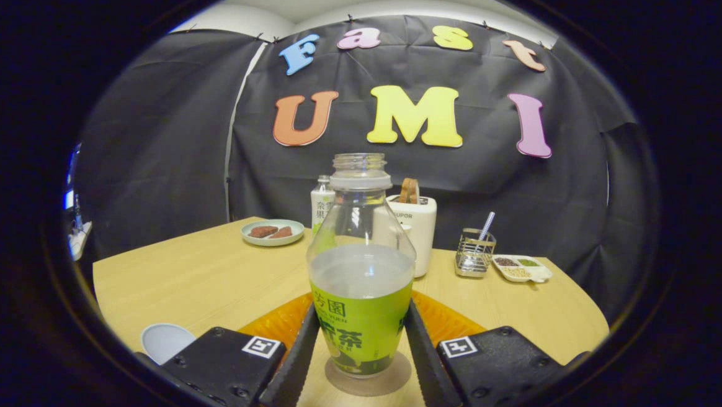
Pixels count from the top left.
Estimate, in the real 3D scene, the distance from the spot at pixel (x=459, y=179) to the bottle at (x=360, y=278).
Looks like 55.9 cm.
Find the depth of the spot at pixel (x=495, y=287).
Maybe 32.2 cm.
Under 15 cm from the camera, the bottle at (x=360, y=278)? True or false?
True
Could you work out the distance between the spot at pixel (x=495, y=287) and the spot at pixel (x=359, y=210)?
Around 41.6 cm, point to point.
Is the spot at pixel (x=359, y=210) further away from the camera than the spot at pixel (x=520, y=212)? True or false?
False
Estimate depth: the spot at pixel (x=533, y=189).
About 45.7 cm from the camera.
